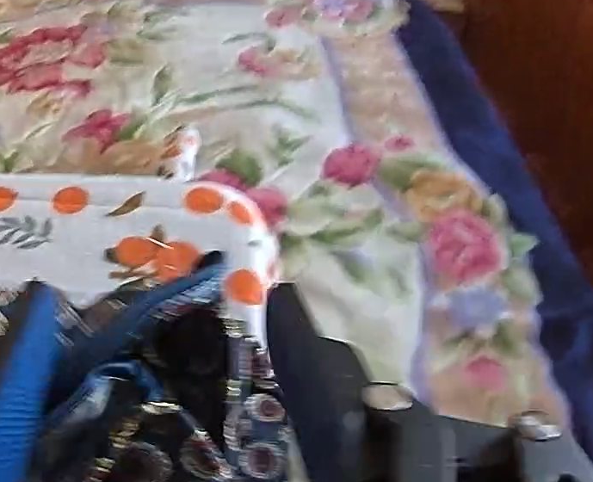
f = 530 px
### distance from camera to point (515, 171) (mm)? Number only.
881

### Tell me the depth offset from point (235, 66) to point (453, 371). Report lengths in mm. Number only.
-392

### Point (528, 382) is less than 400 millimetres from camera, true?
No

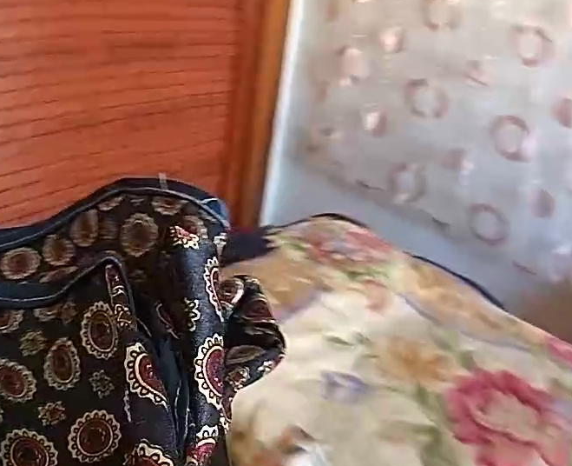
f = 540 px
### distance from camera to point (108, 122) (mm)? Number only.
1051

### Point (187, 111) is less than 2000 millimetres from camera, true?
Yes

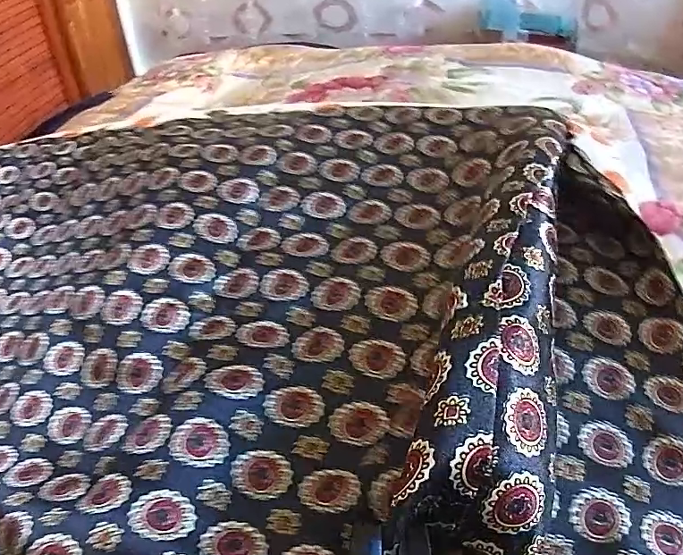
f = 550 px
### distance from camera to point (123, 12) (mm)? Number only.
2152

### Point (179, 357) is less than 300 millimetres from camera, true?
Yes

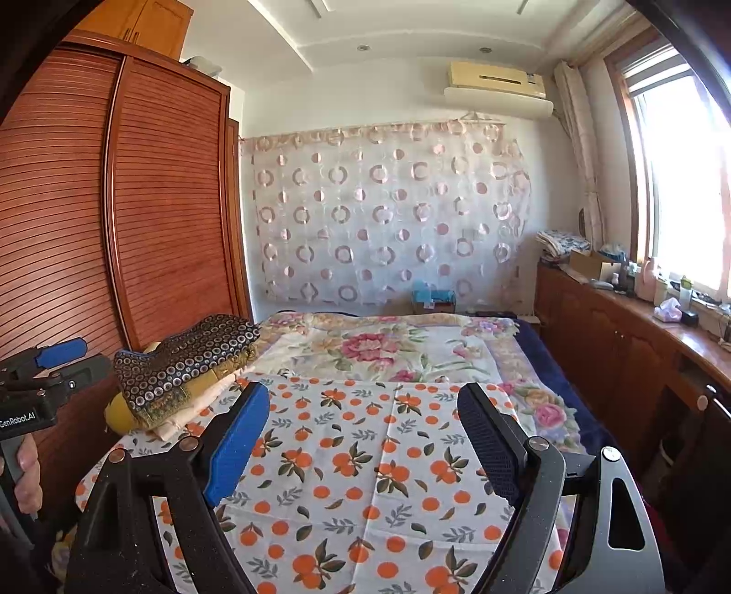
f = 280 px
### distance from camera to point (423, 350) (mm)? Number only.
1254

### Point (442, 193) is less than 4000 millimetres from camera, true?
Yes

